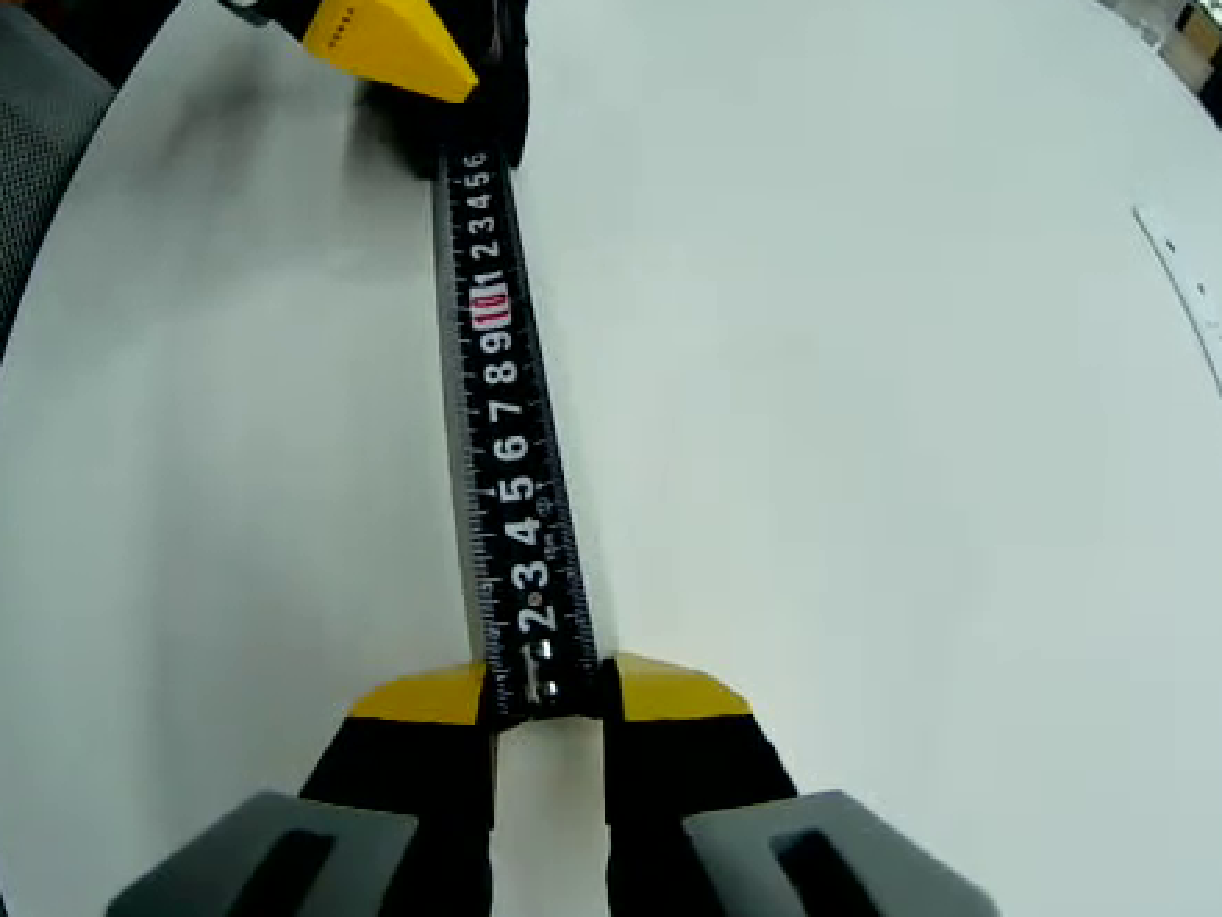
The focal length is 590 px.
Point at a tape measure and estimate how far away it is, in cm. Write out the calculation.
Position in the image: (517, 534)
Edges: (452, 445), (553, 427)
Apparent size = √((553 − 452)² + (445 − 427)²) = 103 px
True size ≈ 2.4 cm
Depth = focal length × true size / apparent size = 590 × 2.4 / 103 = 13.7 cm
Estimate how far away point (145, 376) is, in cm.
16.3
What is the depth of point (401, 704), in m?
0.087
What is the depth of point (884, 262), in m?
0.173
